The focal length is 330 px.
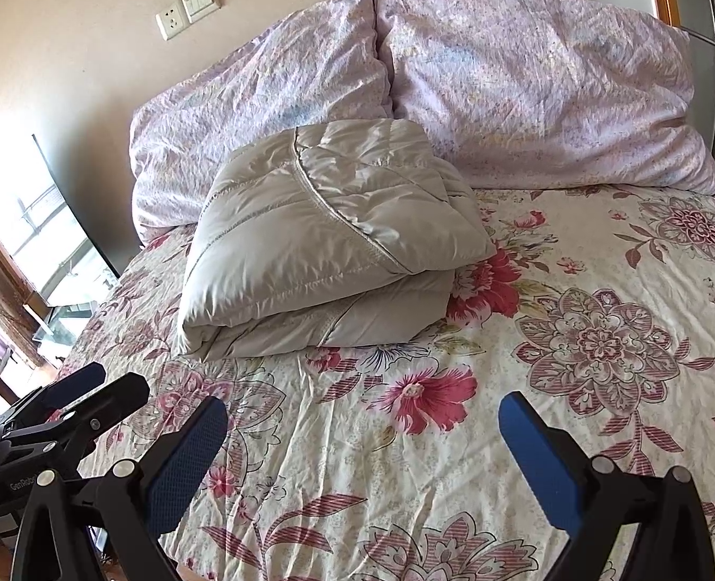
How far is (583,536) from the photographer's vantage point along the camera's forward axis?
3.9 centimetres

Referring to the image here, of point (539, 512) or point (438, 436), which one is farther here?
point (438, 436)

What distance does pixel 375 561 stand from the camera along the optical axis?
0.15m

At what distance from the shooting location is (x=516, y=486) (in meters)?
0.16

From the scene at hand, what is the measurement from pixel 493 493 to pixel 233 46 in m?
0.81

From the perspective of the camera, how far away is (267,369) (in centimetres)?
29.1

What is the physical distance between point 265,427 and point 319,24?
1.896ft

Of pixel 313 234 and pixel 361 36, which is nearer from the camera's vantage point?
pixel 313 234

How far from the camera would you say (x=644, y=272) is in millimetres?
243

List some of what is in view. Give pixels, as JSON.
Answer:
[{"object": "wall socket", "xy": [171, 20]}, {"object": "window", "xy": [57, 235]}]

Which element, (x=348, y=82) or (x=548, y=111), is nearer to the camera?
(x=548, y=111)

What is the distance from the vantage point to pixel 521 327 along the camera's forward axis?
0.817 feet

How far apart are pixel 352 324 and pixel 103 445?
1.084 ft

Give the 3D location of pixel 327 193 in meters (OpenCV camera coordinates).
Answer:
(-0.027, -0.086, 0.282)

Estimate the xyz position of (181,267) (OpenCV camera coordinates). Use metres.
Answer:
(-0.298, -0.042, 0.499)

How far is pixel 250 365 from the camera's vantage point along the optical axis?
0.990 feet

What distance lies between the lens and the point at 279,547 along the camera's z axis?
0.17 meters

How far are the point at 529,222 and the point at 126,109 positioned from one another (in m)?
0.99
